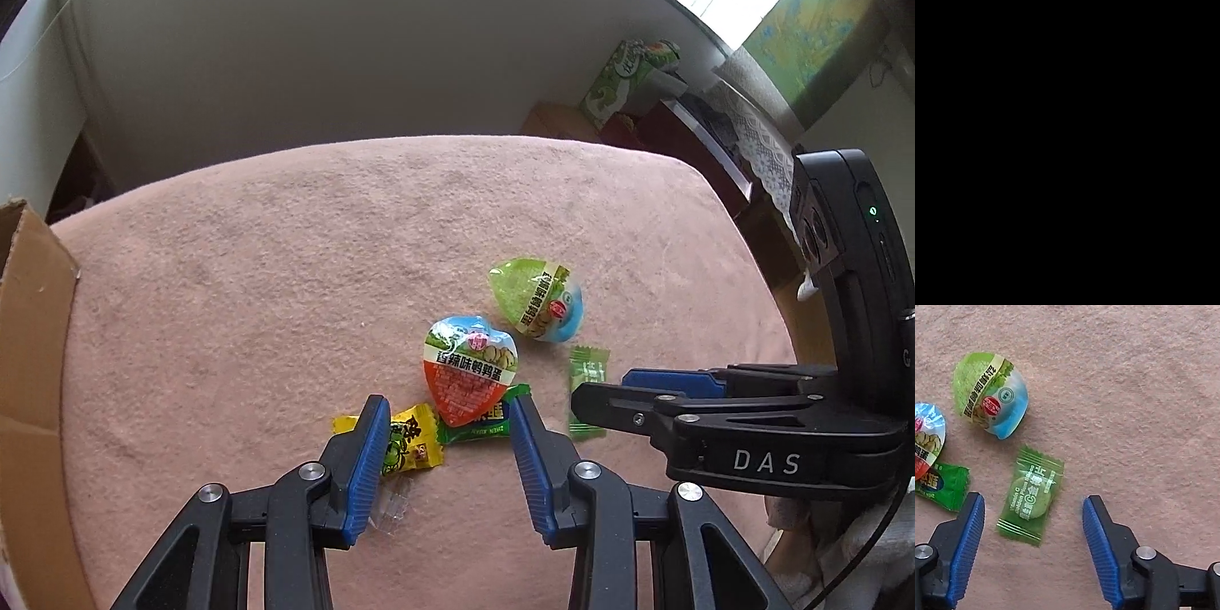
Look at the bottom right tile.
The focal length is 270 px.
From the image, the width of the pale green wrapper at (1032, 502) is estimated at 2 centimeters.
